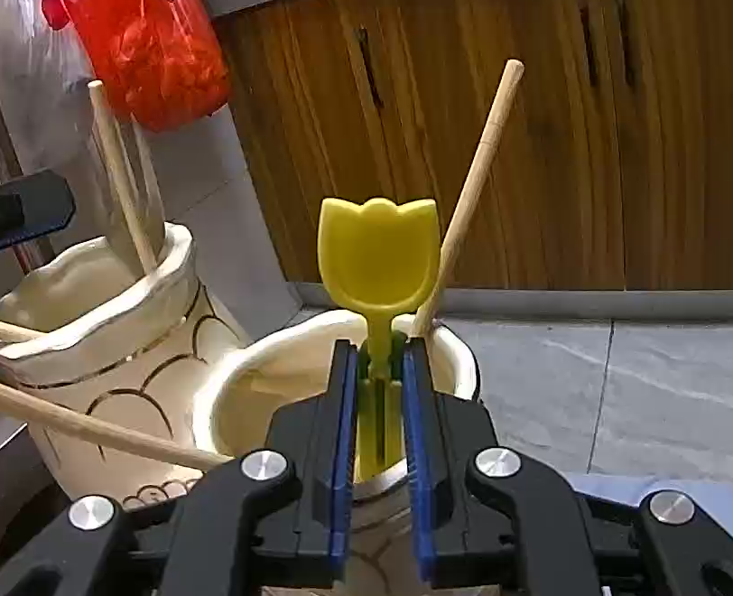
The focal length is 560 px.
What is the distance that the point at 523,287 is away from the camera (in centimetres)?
110.7

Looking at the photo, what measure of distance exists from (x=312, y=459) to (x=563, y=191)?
37.69 inches

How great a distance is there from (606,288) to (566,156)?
0.288 metres

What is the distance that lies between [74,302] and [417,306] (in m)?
0.144

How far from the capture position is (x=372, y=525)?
0.123 m

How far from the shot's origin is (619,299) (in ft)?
3.374

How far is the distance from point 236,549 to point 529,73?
0.927 m

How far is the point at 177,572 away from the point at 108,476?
4.32 inches

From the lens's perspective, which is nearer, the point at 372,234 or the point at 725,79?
the point at 372,234

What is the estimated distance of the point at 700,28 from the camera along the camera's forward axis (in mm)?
679

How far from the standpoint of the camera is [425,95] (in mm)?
951

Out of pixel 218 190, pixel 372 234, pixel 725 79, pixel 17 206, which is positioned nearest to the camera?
pixel 372 234

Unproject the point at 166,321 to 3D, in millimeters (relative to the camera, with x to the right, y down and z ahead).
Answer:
(-58, 8, 156)

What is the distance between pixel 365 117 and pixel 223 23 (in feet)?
1.220

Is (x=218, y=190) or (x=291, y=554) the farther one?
(x=218, y=190)

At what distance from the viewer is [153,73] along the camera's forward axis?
821mm

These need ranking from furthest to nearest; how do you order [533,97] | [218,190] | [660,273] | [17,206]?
1. [218,190]
2. [660,273]
3. [533,97]
4. [17,206]

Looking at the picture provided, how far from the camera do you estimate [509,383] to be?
102.8cm

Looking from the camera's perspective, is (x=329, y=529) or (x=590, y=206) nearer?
(x=329, y=529)

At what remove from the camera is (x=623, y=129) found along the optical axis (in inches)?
32.79

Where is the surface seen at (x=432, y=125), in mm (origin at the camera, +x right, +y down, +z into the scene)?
(122, -315, 979)

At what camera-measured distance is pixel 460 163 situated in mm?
1002

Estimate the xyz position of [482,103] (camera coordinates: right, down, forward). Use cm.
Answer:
(20.4, -33.7, 91.5)
